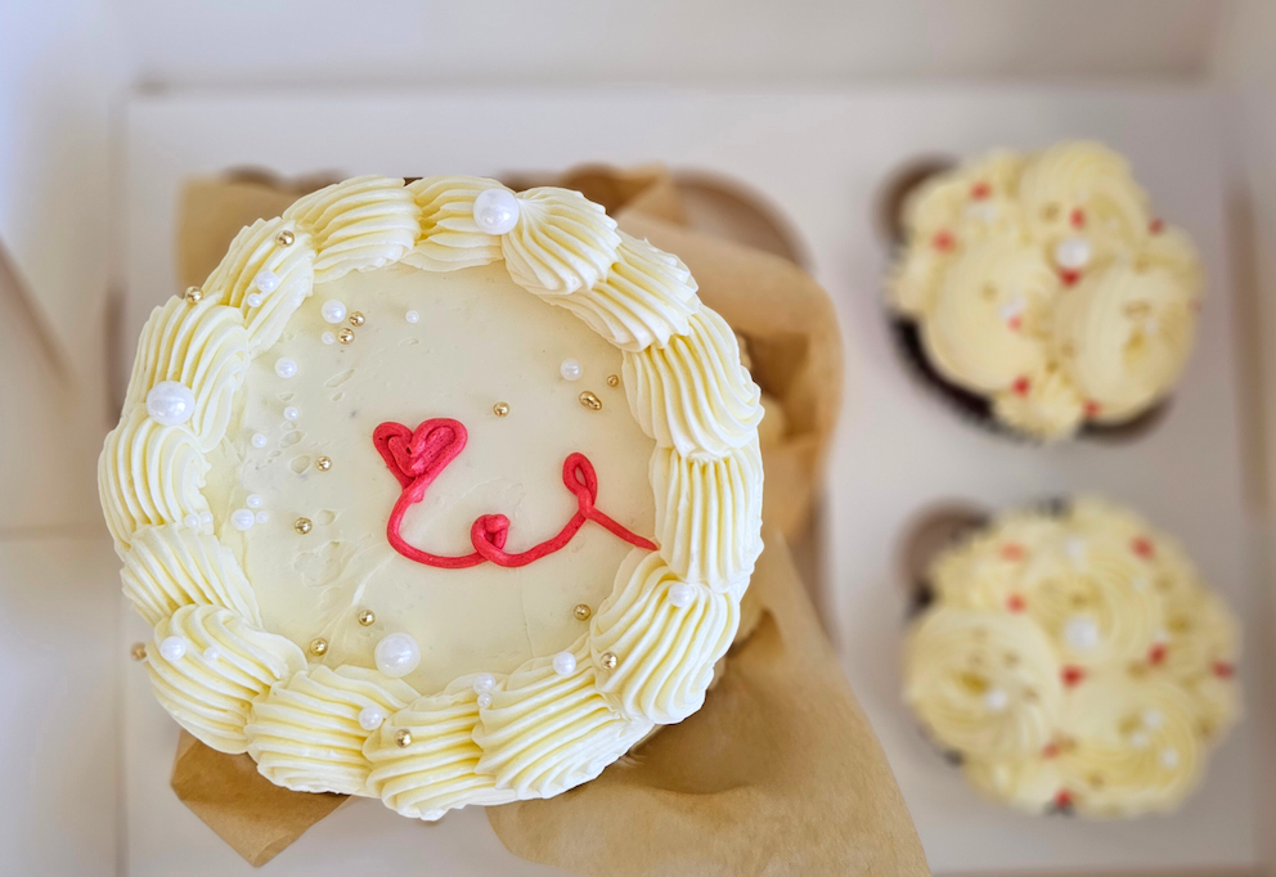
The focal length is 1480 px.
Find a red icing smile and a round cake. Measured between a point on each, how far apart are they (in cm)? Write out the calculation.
Red icing smile: at (488, 529), depth: about 25.7 cm
Round cake: at (434, 495), depth: about 25.9 cm
Difference across the image: about 1.1 cm
Depth difference = 25.9 - 25.7 = 0.2 cm
Distance = sqrt(difference across the image^2 + depth difference^2) = sqrt(1.1^2 + 0.2^2) = 1.1 cm
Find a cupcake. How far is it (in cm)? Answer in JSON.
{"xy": [1072, 662], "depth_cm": 34.8}
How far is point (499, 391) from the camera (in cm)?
26.3
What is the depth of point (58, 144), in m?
0.32
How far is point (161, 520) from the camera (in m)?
0.25
